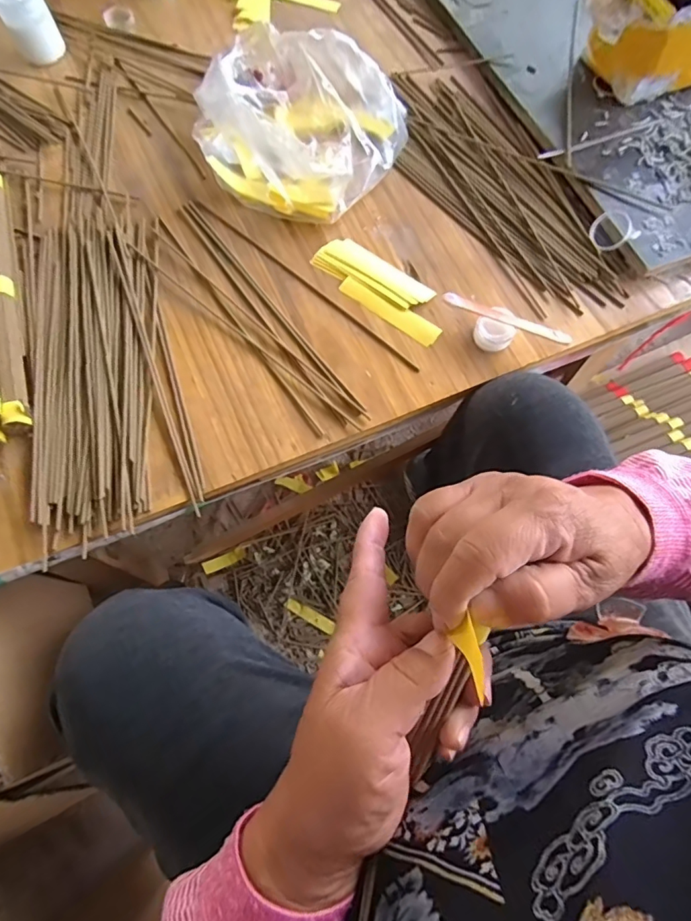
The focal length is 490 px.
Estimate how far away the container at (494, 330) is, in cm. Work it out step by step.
Edges: (494, 306), (494, 353)
Physical size ≈ 4.5 cm
Size in pixels = 353 - 306 = 47 px
Depth = focal length * physical size / size in pixels = 490 * 4.5 / 47 = 46.9 cm
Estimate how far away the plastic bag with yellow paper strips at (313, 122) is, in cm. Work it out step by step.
Edges: (192, 135), (408, 135)
Physical size ≈ 23.3 cm
Size in pixels = 408 - 192 = 216 px
Depth = focal length * physical size / size in pixels = 490 * 23.3 / 216 = 52.9 cm
